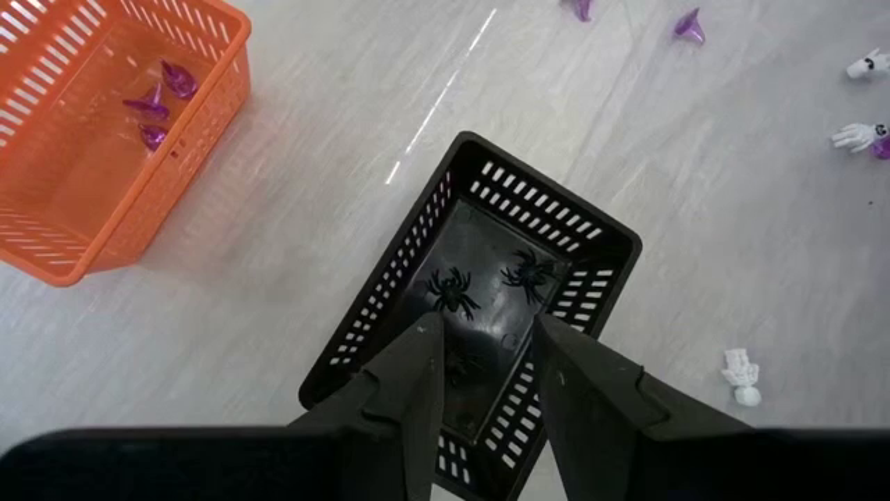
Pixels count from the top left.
Query: lateral offset of the black spider @ (449, 290) from the gripper fingers in mm?
Result: left 10 millimetres
Query: The orange basket @ (91, 189), left of the hand or right of it?
1. right
2. left
Result: 2.
Query: aligned with the black basket @ (492, 210) within 39 millimetres?
1. No
2. Yes
Result: 2.
Query: up or down, gripper frame, gripper line to the orange basket @ (91, 189), how far
Give it in mm.
Result: up 4 millimetres
Query: what's the forward distance to the orange basket @ (91, 189) from the fingertips along the gripper's pointing direction
1. 151 millimetres
2. 69 millimetres
Result: 1.
Query: I want to know how far the black basket @ (492, 210) is from the camera.
1. 134 millimetres
2. 66 millimetres
3. 32 millimetres
4. 274 millimetres
Result: 4.
Query: How far is the black spider @ (449, 290) beyond where the jaws currently end, along the gripper axis?
1. 1453 millimetres
2. 149 millimetres
3. 679 millimetres
4. 318 millimetres
Result: 2.
